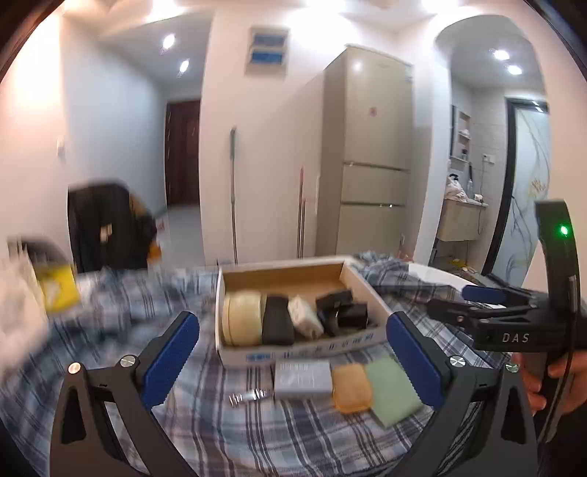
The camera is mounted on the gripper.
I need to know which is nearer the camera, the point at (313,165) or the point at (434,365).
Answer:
point at (434,365)
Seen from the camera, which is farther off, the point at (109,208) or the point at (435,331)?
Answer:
point at (109,208)
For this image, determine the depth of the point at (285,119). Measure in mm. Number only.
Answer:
1516
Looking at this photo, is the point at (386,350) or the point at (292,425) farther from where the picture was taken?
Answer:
point at (386,350)
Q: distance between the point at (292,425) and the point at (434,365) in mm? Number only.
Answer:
187
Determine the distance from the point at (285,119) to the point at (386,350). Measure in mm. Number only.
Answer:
1681
